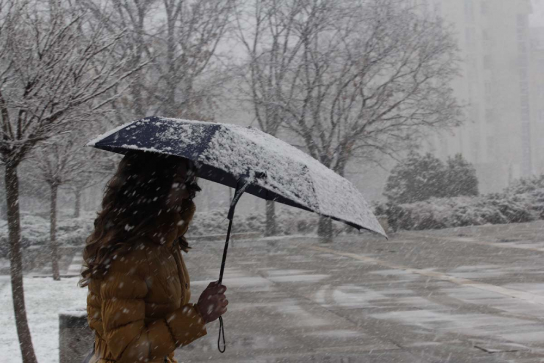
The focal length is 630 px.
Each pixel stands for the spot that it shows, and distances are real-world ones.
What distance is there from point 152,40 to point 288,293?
1055 centimetres

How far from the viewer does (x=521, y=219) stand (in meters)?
23.1

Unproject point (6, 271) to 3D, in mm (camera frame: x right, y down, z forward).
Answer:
(-5998, 2038, 14117)

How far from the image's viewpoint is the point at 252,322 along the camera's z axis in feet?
25.6

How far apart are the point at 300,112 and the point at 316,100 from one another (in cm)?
67

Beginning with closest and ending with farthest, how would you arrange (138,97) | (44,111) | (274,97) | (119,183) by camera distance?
(119,183)
(44,111)
(138,97)
(274,97)

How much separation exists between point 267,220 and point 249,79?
16.8ft

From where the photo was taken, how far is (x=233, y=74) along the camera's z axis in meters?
20.7

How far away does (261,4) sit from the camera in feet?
71.1

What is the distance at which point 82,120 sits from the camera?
235 inches

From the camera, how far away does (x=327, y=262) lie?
46.9ft

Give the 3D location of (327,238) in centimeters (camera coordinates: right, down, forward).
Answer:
(180, 184, 2017)

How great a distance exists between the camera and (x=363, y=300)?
30.1ft

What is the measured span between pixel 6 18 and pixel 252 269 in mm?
8610

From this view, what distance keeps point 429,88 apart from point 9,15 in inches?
697

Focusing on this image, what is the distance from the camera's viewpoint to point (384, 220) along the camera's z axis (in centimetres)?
2292

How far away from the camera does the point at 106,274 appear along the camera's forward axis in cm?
217

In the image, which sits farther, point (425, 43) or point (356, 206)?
point (425, 43)

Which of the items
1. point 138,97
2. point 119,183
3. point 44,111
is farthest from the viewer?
point 138,97

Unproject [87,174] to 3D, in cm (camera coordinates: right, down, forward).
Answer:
(-553, -21, 1880)

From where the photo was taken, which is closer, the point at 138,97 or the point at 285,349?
the point at 285,349

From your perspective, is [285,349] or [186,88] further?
[186,88]

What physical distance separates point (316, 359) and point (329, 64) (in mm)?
15773
